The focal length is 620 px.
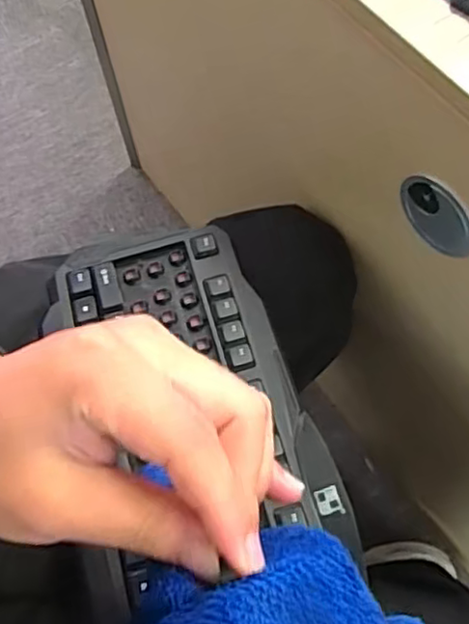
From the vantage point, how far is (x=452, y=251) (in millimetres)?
434

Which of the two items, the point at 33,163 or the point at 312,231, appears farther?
the point at 33,163

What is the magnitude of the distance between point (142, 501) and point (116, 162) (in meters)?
1.041

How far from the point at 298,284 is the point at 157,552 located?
1.401ft

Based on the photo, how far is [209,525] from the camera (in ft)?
0.637

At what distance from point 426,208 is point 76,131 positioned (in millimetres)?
947

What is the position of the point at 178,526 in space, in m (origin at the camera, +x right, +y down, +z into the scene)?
(-0.017, 0.066, 0.204)

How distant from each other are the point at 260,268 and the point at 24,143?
30.79 inches

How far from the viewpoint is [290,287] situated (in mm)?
614

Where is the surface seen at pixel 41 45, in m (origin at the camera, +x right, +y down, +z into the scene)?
(-0.413, -0.568, 1.278)

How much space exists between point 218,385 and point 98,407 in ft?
0.138

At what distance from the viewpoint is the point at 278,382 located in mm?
449

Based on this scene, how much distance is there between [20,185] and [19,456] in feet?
3.486

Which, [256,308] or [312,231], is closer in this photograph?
[256,308]

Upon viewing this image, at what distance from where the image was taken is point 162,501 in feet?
0.677

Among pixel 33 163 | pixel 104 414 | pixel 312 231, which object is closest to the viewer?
pixel 104 414

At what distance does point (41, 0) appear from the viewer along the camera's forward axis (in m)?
1.326

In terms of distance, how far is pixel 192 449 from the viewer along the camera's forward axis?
193mm

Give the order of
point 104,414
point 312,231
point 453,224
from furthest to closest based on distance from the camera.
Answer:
point 312,231 → point 453,224 → point 104,414

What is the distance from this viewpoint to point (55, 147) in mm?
1198

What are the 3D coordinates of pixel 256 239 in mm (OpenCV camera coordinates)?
(22, -73, 617)

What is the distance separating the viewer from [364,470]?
3.292 feet

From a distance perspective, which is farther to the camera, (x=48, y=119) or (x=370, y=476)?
(x=48, y=119)
